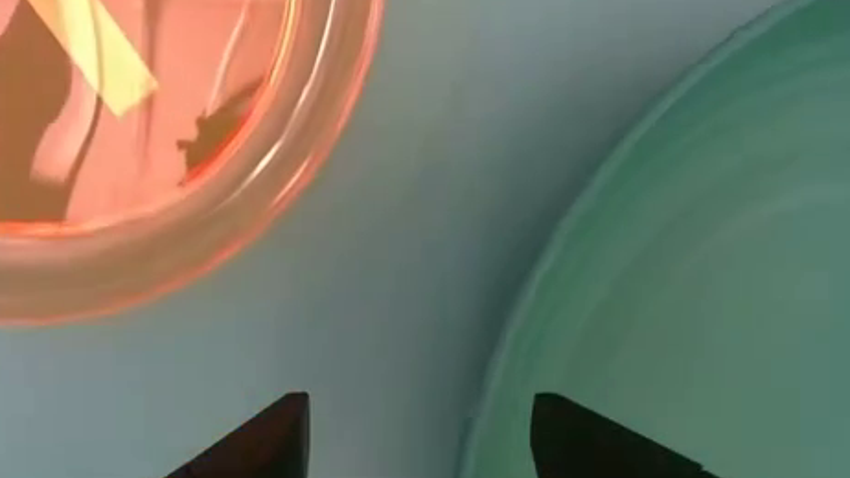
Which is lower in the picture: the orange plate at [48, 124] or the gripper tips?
the gripper tips
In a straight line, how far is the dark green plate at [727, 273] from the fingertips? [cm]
11.8cm
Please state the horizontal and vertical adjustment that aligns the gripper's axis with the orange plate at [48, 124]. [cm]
8.1cm to the left / 5.0cm up
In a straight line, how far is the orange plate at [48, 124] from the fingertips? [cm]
10.4cm
